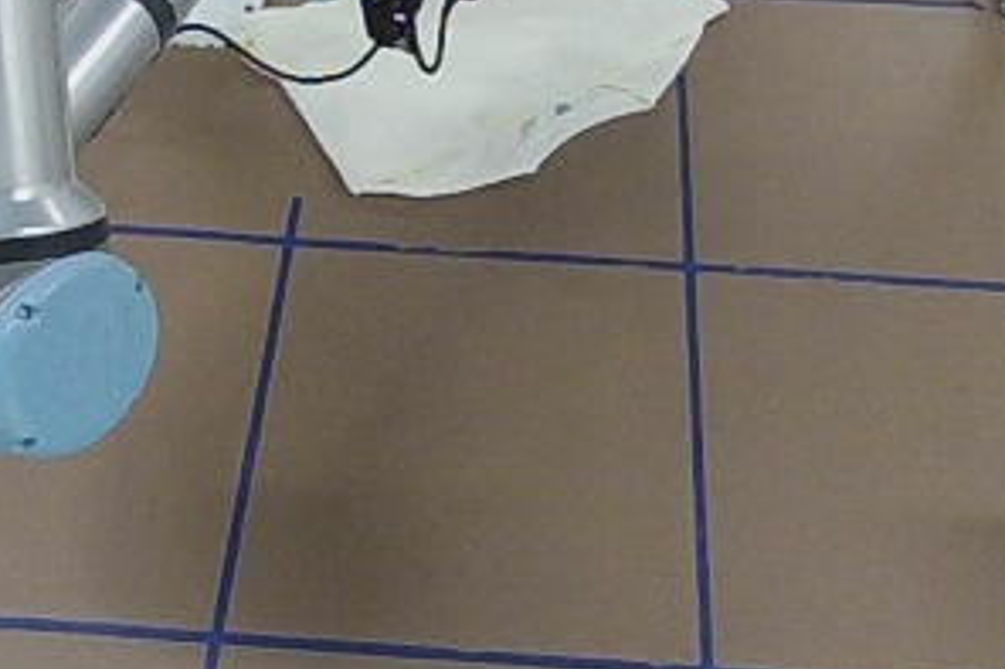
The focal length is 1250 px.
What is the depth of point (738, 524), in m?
1.081
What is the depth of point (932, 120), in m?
1.349
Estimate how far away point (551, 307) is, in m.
1.209
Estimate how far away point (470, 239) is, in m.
1.256
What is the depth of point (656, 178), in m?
1.303
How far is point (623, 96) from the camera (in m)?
1.362
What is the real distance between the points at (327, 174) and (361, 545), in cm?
41.3
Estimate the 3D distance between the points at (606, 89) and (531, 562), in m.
0.550
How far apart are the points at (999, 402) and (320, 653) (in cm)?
65.2
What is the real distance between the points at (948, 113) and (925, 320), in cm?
28.1
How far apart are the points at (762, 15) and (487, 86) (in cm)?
34.4
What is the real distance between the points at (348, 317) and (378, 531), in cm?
22.2
